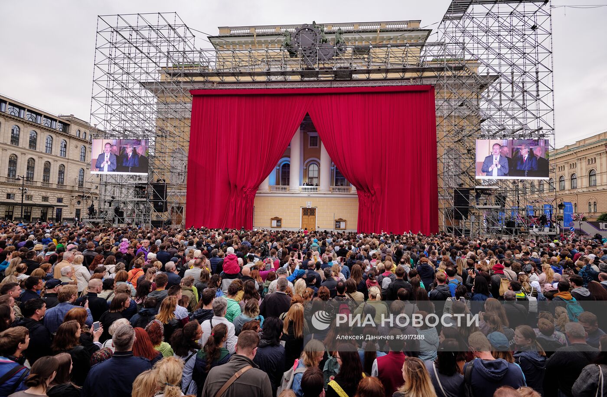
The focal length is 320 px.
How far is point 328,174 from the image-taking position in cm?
2664

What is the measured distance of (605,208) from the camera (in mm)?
39719

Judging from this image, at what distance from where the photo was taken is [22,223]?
17.8 metres

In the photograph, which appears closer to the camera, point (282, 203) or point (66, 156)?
point (282, 203)

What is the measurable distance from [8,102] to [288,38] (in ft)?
124

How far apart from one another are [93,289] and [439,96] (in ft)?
89.1

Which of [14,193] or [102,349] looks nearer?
[102,349]

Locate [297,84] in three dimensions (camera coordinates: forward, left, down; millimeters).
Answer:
(24469, 452, -8795)

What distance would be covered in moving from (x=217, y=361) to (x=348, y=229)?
73.8 ft

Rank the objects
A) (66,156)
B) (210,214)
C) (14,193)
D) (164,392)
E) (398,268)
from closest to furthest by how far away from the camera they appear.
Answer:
(164,392)
(398,268)
(210,214)
(14,193)
(66,156)

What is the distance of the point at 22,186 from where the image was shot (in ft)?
105

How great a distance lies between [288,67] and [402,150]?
12958mm

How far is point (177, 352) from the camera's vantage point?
120 inches

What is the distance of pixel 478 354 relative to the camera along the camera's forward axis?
2.90 m

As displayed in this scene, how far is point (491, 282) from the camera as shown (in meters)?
5.96

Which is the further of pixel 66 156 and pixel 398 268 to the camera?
pixel 66 156

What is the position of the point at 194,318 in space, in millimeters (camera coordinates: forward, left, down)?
(3885, 1333, 1466)

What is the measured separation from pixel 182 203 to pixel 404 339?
78.5 feet

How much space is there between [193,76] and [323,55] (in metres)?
10.2

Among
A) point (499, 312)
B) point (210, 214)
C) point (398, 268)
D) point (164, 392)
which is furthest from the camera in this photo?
point (210, 214)

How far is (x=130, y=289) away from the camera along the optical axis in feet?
15.6

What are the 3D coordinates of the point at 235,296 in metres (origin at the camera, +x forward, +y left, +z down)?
(4.59, 0.99, 1.42)

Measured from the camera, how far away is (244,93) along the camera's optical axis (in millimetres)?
24453
